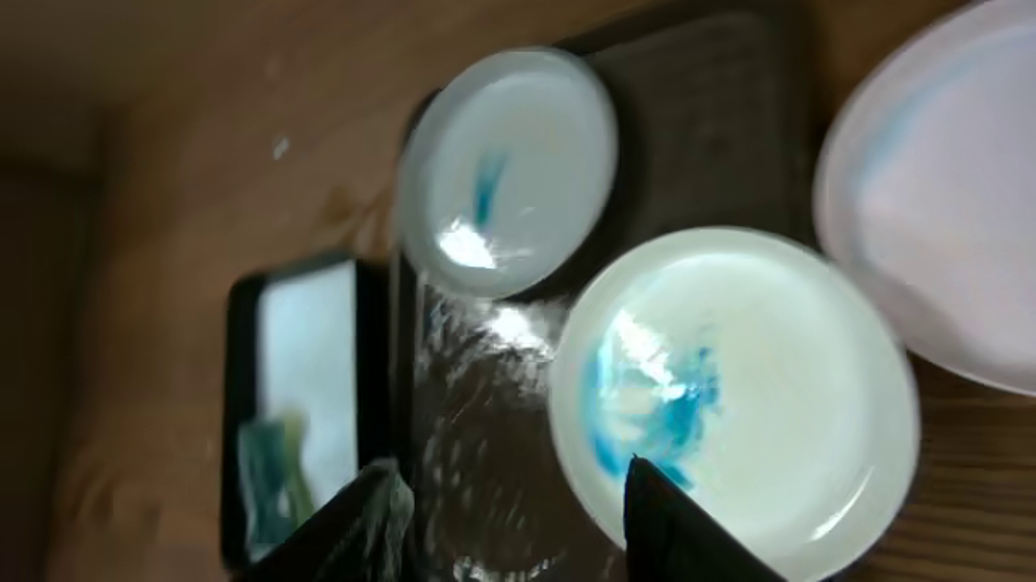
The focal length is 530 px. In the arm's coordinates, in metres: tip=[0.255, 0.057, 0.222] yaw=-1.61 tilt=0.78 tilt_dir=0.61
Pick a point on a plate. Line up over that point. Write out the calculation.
Plate: at (732, 371)
Where the gripper would land: (727, 412)
Error right in the picture ≈ 0.004 m
Error up in the picture ≈ 0.023 m
Picture right, in the arm's axes = (cos(yaw), sin(yaw)) = (cos(-1.61), sin(-1.61)) = (-0.039, -0.999)
Picture up, in the arm's axes = (-sin(yaw), cos(yaw)) = (0.999, -0.039)
Move = error right × picture right + error up × picture up = 0.004 × (-0.039, -0.999) + 0.023 × (0.999, -0.039) = (0.023, -0.005) m
New position = tip + move = (0.255, 0.057) + (0.023, -0.005) = (0.278, 0.052) m
Length of the move = √(0.023² + (-0.005)²) = 0.024 m
Lined up before the move (within 0.02 m)? 0.024 ≥ 0.02, so no
